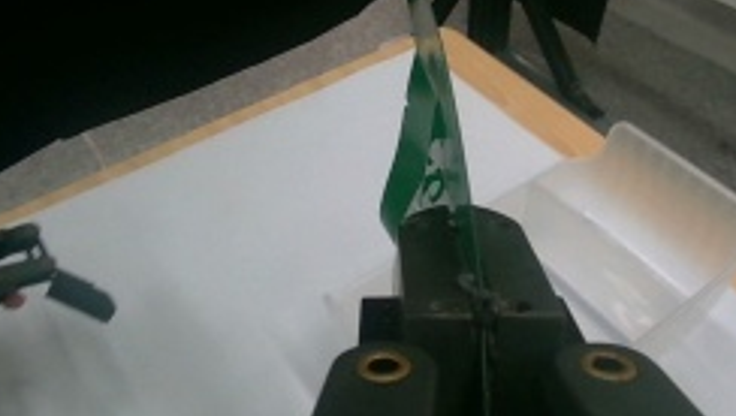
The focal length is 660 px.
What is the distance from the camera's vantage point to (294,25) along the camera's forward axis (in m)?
1.626

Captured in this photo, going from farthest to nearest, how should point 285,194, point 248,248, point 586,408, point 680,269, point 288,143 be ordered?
point 288,143 → point 285,194 → point 248,248 → point 680,269 → point 586,408

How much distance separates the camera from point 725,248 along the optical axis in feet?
1.299

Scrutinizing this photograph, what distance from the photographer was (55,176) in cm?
150.4

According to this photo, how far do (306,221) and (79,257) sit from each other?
174 mm

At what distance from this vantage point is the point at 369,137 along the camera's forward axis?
1.899 feet

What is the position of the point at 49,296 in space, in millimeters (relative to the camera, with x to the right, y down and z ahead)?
(-190, 53, 398)

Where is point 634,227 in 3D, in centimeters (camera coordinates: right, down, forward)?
(19.0, 1.4, 45.8)

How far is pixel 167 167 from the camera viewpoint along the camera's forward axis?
56.9 centimetres

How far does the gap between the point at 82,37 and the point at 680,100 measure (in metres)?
1.377

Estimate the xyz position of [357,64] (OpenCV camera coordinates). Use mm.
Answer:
(-10, -145, 672)

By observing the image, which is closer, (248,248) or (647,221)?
(647,221)

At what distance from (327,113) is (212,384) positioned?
276 mm

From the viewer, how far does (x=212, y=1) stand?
1.442m

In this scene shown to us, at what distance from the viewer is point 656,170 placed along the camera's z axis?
0.421 m

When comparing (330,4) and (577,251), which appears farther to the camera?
(330,4)

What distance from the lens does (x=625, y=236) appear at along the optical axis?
0.465 metres

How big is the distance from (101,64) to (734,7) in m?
1.628

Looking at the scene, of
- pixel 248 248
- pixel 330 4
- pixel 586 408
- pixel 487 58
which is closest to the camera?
pixel 586 408

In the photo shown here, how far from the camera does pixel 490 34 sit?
1.777m

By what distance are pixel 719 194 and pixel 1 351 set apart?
0.481 metres

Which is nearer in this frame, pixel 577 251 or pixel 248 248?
pixel 577 251

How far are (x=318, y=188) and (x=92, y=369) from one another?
0.213 m
